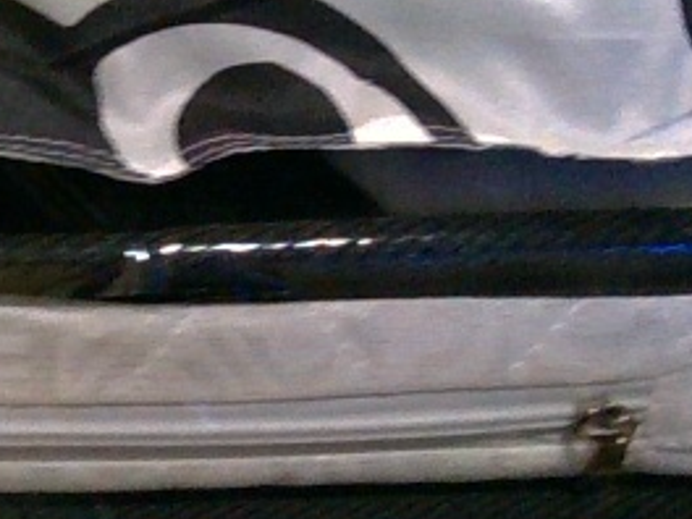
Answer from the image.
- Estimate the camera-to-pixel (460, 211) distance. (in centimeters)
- approx. 21.4 cm
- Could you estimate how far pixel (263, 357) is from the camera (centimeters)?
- approx. 20.3 cm
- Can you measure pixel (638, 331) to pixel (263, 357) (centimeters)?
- approx. 7.5 cm
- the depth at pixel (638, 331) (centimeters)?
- approx. 21.6 cm
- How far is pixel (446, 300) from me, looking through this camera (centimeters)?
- approx. 20.7 cm
